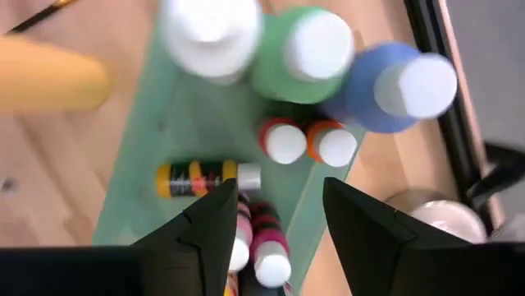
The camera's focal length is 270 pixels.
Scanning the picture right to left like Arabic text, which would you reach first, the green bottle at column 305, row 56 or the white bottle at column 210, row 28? The green bottle.
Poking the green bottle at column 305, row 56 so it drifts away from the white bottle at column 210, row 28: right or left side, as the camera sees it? Left.
